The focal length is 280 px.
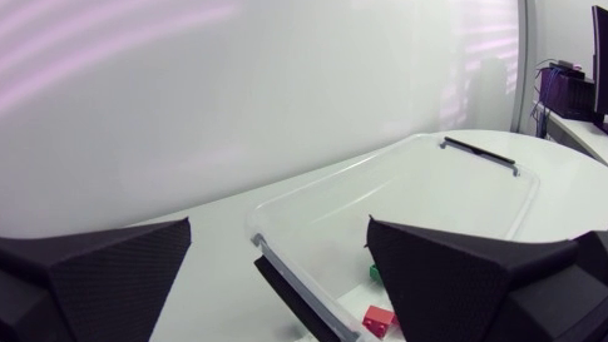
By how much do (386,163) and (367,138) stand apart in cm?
42.8

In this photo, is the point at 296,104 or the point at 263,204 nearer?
the point at 263,204

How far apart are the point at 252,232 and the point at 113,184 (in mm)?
420

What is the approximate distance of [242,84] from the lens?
0.533 meters

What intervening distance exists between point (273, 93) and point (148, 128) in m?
0.264

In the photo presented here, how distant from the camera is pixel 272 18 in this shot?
0.506m

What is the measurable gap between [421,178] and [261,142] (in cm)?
34.9

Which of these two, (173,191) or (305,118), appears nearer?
(173,191)

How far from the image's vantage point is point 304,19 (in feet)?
1.763

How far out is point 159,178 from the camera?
1.712ft

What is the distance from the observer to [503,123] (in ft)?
3.975

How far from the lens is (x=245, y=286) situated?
0.379 m

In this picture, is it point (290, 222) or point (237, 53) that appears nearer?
point (290, 222)

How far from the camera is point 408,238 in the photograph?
7.9 centimetres

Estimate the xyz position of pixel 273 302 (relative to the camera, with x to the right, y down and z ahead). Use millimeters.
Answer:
(-37, 178, 353)

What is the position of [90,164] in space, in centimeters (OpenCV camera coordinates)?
(-41.0, -0.6, 43.8)

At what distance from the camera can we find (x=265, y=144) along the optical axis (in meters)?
0.609

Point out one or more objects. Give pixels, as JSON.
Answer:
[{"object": "clear plastic container", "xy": [340, 177]}]
